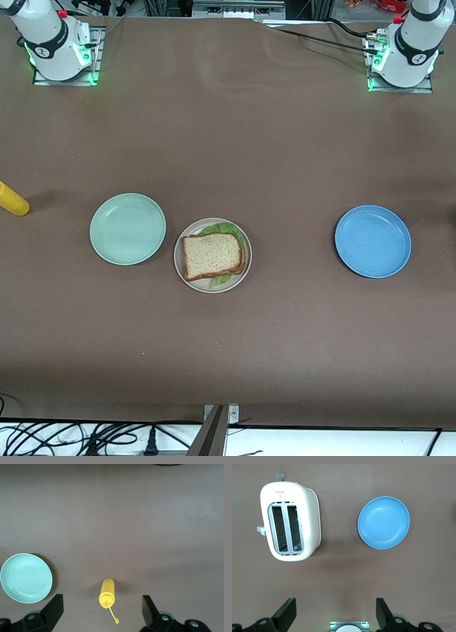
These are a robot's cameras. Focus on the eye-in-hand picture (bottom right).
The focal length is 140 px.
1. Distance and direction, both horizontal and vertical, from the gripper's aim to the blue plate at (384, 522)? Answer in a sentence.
Pointing the fingers straight at the blue plate at (384, 522) calls for a shift of 16.3 cm right and 13.3 cm up.
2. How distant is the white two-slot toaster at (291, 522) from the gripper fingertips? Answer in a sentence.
The Euclidean distance from the gripper fingertips to the white two-slot toaster at (291, 522) is 30.0 cm.
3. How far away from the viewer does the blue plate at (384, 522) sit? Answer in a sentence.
The estimated depth of the blue plate at (384, 522) from the camera is 53.1 cm.
